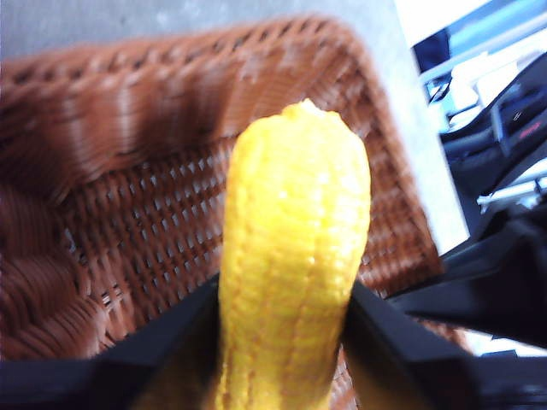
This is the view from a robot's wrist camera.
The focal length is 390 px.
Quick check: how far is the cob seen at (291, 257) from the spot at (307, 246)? 6 mm.
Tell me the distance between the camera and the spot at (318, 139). 114 mm.
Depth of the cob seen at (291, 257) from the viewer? 111 mm.
